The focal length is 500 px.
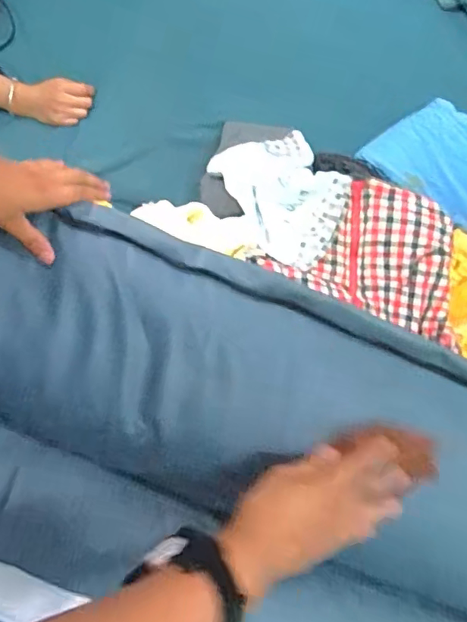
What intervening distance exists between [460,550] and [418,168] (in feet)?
1.641

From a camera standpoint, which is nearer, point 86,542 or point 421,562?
point 86,542

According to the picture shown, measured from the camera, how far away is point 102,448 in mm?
509

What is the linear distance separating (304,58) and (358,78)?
0.128m

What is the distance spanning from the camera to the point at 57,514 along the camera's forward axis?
0.497m

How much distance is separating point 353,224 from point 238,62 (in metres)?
0.537

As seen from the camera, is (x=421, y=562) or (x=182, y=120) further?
(x=182, y=120)

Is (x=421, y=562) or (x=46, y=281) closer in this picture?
(x=46, y=281)

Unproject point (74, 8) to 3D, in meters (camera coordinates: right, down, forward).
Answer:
(-0.329, -0.627, 0.909)

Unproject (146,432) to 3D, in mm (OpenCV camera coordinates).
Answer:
(-87, 109, 499)

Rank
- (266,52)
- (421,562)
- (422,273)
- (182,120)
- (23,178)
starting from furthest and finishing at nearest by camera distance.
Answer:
(266,52) > (182,120) > (422,273) > (421,562) > (23,178)

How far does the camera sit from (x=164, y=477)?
0.522 metres

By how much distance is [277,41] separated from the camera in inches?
39.45

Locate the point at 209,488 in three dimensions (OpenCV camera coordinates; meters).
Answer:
(-0.027, 0.162, 0.514)

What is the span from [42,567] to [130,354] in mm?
197

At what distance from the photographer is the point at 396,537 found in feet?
1.832

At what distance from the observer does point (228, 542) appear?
1.285 feet

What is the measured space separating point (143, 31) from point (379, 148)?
568 millimetres

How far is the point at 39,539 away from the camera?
484 millimetres

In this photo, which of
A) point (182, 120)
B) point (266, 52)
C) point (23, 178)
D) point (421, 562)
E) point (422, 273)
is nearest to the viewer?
point (23, 178)

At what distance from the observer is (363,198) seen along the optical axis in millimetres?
689

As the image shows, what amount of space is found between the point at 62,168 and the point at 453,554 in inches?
22.13

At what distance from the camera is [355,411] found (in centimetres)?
51.7
